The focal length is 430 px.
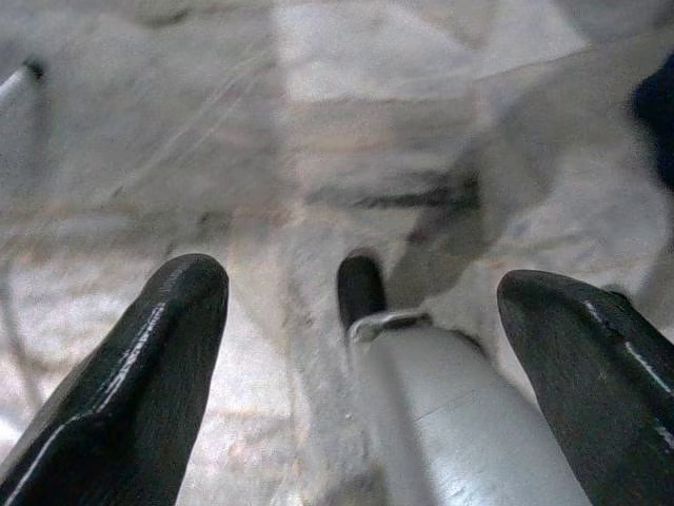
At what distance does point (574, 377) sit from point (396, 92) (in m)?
0.625

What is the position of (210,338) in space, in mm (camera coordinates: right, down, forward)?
(-27, 17, 86)

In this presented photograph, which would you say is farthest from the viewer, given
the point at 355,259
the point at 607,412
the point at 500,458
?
the point at 355,259

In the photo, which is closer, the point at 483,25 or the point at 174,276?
the point at 174,276

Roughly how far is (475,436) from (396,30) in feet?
2.100

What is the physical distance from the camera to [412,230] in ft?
2.068

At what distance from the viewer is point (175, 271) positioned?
0.283ft

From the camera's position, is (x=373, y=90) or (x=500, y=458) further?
(x=373, y=90)

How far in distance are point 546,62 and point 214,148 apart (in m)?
0.527

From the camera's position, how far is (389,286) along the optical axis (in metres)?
0.629

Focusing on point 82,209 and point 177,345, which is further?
point 82,209

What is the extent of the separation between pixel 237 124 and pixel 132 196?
0.649 ft

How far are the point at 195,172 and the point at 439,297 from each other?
0.418m

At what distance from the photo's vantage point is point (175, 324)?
0.070 m

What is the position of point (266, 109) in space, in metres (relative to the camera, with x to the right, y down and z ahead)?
(-0.113, -0.222, 0.644)

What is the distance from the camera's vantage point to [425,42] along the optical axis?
2.096 feet

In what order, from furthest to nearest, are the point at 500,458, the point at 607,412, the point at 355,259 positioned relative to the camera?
1. the point at 355,259
2. the point at 500,458
3. the point at 607,412

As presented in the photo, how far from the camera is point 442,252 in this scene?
2.064 feet

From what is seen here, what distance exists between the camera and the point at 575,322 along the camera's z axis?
0.074m

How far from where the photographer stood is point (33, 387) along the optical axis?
65.6cm

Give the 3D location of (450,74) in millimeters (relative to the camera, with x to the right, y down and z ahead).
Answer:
(167, -273, 638)

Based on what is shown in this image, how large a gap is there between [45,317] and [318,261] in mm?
440

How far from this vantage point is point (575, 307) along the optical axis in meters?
0.075
